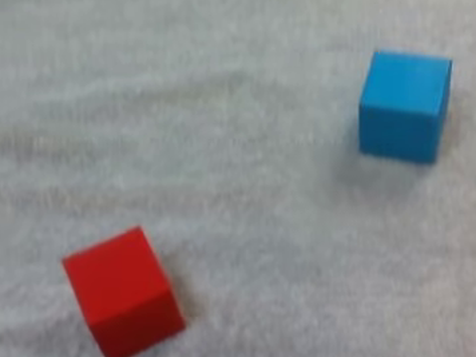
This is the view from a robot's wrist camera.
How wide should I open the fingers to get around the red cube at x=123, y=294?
approx. 3.9 cm

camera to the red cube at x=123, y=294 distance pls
approx. 35.1 cm

